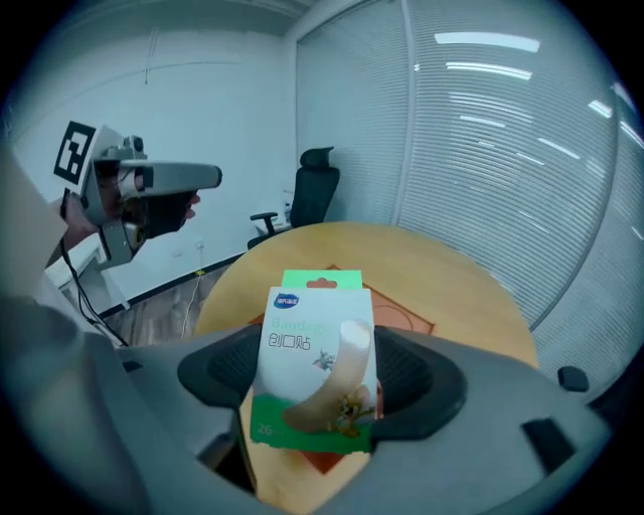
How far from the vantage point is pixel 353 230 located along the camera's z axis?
2.380ft

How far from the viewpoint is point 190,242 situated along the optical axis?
1.29 meters

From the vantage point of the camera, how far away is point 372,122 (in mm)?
760

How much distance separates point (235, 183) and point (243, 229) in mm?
530

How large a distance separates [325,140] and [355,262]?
1.12 meters

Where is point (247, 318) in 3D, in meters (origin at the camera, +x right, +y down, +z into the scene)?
(-0.167, 0.145, 0.306)

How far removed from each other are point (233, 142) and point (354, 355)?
1.81 meters

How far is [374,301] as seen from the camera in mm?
272

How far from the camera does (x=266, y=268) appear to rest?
462mm

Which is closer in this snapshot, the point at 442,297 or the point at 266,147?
the point at 442,297

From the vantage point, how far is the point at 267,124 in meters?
1.27

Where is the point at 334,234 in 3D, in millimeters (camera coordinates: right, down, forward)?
(58, -85, 681)

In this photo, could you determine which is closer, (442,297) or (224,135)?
(442,297)

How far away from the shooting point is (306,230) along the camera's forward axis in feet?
2.33

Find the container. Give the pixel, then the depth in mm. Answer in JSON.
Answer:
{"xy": [407, 318], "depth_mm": 236}

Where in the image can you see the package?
(315, 362)

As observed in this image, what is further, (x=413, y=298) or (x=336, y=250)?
(x=336, y=250)

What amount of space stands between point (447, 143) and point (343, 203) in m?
0.83

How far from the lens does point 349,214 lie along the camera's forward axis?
1.20 m
